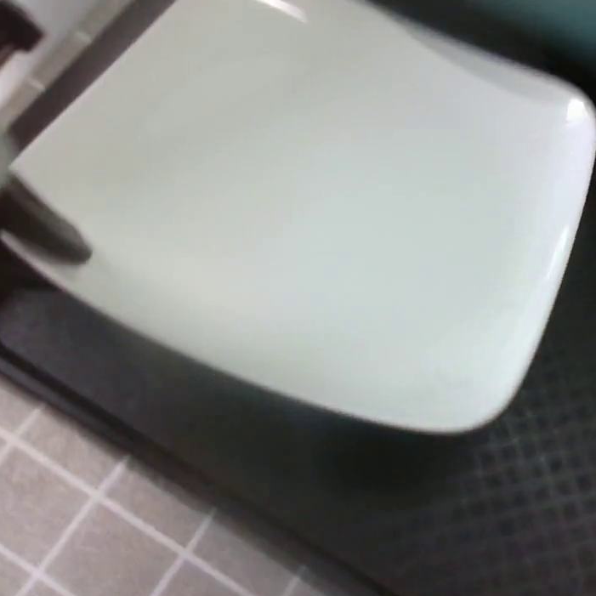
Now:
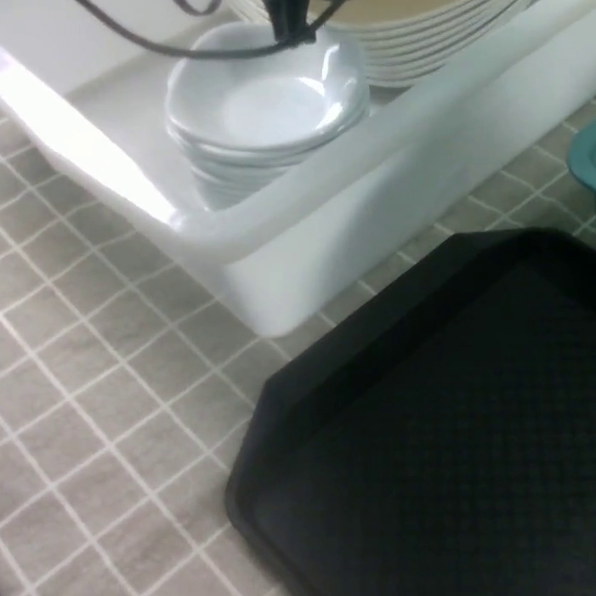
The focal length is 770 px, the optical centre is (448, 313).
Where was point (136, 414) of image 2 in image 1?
out of view
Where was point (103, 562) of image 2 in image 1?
out of view
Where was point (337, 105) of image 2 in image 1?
out of view
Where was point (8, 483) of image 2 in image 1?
out of view
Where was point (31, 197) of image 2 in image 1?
out of view
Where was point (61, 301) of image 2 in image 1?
out of view
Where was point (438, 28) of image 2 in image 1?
out of view
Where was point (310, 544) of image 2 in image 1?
[70, 345]
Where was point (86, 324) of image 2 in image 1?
out of view
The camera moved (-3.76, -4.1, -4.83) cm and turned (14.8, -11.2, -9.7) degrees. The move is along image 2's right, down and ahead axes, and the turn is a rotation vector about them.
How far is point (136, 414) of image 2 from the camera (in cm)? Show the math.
Same point in image 1: out of view, so can't triangulate
Estimated depth ≈ 48.6 cm
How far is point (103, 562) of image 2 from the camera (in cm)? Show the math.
Same point in image 1: out of view, so can't triangulate
Estimated depth ≈ 43.1 cm
